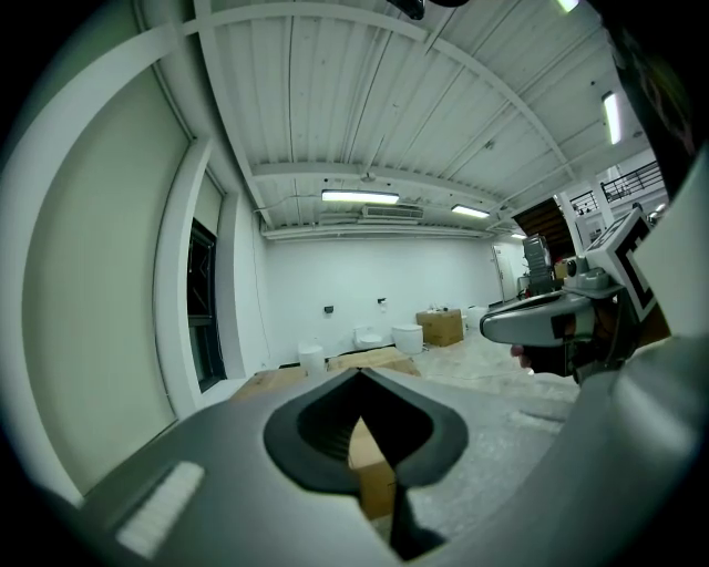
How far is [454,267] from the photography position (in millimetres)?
3795

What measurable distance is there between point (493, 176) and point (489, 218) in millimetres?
1808

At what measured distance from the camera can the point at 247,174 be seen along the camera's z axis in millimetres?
1467

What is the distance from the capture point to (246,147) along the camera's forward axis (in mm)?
1288

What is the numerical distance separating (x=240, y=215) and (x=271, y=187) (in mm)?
640

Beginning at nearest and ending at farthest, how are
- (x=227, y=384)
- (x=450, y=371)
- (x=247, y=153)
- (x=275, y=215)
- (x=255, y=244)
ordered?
(x=227, y=384) → (x=247, y=153) → (x=450, y=371) → (x=255, y=244) → (x=275, y=215)

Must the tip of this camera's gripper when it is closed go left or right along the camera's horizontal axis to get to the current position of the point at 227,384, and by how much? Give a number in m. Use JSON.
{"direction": "left", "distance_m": 1.153}

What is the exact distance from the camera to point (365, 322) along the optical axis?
10.090 feet

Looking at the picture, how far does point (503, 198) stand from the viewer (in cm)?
257.9

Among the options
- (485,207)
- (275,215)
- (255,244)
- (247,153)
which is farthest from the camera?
(485,207)

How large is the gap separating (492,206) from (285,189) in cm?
398.5

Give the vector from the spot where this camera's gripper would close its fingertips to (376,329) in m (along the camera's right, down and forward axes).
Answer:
(0.368, 0.811, 2.995)

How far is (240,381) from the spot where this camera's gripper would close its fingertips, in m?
1.756

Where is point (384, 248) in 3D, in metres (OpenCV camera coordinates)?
(0.597, -0.743, 3.411)

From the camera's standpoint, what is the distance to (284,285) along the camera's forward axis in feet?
9.209

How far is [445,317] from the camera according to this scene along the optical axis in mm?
2715

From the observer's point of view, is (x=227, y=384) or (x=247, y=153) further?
(x=247, y=153)

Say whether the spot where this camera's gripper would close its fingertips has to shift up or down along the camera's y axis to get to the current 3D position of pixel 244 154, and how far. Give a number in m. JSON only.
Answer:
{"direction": "up", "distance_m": 1.344}

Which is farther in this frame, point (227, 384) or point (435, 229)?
point (435, 229)

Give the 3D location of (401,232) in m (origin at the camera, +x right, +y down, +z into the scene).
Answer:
(0.926, -1.070, 3.276)

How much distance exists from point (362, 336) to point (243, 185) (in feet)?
9.086

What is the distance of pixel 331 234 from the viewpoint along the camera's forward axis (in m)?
3.094

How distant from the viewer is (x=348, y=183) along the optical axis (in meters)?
2.182

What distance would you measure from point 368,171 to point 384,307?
7.688 ft

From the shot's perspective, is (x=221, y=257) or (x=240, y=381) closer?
(x=240, y=381)

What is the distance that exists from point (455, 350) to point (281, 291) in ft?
10.083

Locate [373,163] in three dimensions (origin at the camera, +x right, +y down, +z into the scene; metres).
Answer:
(0.229, -1.577, 1.895)
